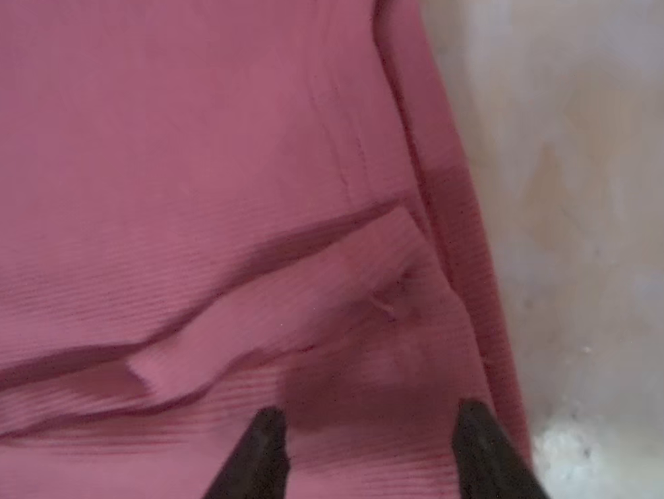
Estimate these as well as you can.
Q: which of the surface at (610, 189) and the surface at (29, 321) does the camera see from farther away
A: The surface at (29, 321) is more distant.
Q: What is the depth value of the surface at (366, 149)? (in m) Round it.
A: 0.10 m from the camera.
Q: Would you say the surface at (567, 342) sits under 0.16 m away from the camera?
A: yes
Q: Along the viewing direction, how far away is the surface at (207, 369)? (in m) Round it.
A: 0.12 m.
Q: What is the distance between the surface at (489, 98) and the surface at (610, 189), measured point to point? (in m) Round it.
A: Just about 0.03 m.
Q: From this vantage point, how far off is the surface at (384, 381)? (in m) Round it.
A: 0.11 m or so.
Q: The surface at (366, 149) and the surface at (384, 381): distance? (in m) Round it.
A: About 0.05 m.
